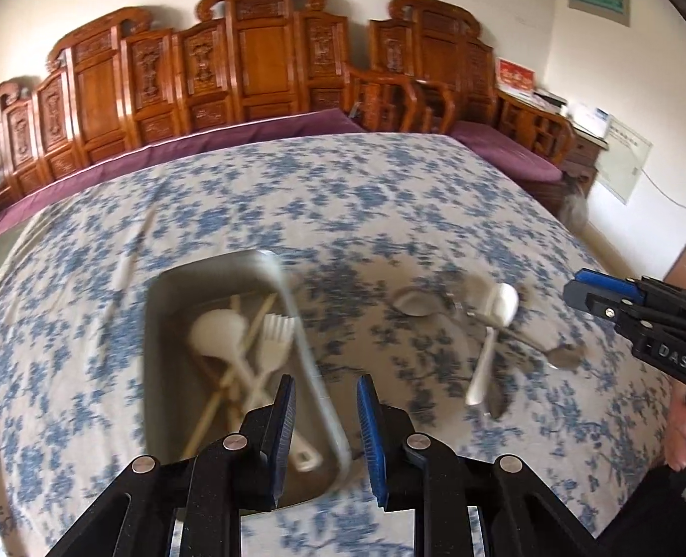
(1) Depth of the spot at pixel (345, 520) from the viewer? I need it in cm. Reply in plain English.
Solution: It's 16.1 cm away.
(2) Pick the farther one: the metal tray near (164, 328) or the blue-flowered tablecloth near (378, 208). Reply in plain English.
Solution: It's the blue-flowered tablecloth.
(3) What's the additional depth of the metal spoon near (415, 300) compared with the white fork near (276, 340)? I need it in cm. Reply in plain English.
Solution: 5.0 cm.
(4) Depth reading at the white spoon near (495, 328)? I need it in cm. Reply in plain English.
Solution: Approximately 28.5 cm.
